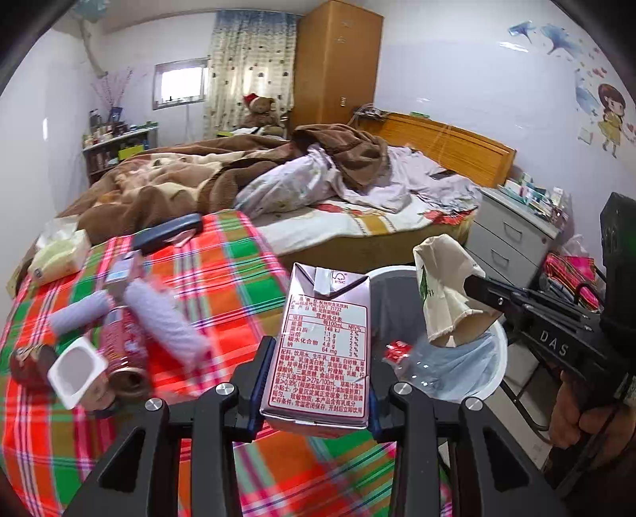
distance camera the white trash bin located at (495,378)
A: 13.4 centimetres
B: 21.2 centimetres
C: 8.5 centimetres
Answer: B
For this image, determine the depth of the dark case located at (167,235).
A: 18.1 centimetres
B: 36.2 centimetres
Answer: B
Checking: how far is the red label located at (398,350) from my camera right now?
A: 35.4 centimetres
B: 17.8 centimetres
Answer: A
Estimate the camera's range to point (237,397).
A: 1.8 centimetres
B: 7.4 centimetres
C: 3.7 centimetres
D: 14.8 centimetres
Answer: B
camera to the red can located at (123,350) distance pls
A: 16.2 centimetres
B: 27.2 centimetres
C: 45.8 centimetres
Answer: A
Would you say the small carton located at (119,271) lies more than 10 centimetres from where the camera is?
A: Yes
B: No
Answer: A
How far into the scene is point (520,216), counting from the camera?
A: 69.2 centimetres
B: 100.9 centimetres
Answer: A
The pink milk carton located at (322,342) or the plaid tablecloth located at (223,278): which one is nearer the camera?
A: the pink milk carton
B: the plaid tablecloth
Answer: A
